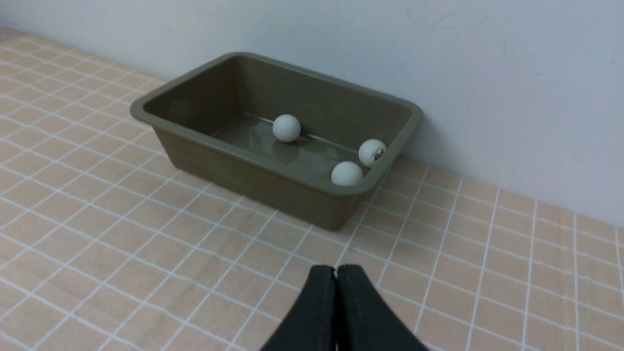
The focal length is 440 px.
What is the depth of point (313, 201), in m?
0.47
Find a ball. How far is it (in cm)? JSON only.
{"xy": [286, 127], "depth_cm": 61.7}
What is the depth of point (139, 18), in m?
0.72
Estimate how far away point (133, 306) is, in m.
0.41
